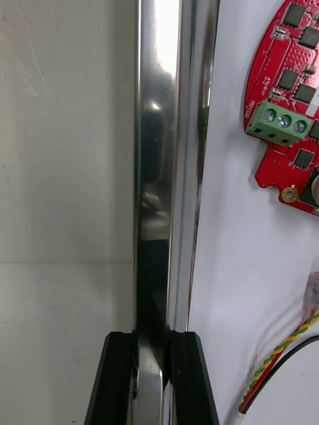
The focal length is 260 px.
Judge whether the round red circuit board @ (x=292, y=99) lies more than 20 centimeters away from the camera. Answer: No
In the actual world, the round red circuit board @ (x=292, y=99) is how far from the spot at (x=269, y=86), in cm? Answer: The round red circuit board @ (x=292, y=99) and the spot at (x=269, y=86) are 1.0 centimeters apart.
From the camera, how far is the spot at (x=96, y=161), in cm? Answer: The spot at (x=96, y=161) sits 10.1 centimeters from the camera.
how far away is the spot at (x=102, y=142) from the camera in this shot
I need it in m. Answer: The depth of the spot at (x=102, y=142) is 0.099 meters.
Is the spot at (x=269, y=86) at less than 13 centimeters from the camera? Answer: Yes
